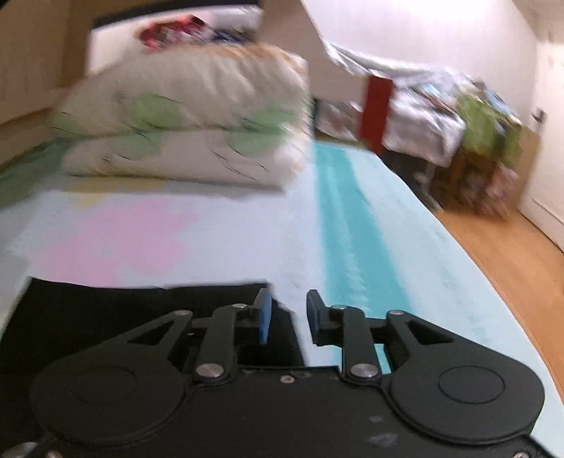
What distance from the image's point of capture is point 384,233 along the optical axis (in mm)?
435

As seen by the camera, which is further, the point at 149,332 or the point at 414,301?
the point at 414,301

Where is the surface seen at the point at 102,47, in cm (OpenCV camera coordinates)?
(-95.0, -94.5, 80.9)

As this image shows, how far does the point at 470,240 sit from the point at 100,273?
61.67 inches

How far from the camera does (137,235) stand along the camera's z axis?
0.360 metres

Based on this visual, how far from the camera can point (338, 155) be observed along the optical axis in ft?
2.721

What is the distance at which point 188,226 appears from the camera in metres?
0.398

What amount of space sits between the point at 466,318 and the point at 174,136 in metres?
0.617

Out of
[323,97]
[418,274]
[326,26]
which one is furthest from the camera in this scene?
[326,26]

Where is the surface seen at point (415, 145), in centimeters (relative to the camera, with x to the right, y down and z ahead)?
(69.7, -47.5, 124.9)

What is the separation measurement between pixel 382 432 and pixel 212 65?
59.2 centimetres

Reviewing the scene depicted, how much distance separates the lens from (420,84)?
1.452 metres

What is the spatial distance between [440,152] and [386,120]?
616mm

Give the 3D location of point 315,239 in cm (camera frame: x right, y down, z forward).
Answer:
(4.3, 1.2, 40.0)

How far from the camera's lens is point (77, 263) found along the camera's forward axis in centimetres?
28.4

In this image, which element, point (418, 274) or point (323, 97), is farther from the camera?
point (323, 97)

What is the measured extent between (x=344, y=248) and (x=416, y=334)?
313 mm

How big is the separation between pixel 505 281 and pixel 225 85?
1.350m

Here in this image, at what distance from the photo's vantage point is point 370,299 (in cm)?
29.6

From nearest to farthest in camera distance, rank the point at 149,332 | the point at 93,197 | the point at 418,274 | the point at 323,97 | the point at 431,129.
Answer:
the point at 149,332 < the point at 418,274 < the point at 93,197 < the point at 323,97 < the point at 431,129

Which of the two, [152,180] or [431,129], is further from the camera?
[431,129]

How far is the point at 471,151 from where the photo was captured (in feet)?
4.170

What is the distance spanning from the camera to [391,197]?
581mm
